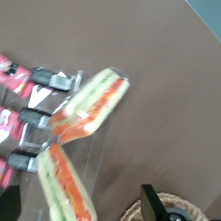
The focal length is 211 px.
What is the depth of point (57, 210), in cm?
28.7
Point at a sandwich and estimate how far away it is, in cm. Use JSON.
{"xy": [89, 106], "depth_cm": 27.6}
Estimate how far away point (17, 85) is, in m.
0.438
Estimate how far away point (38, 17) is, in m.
0.500
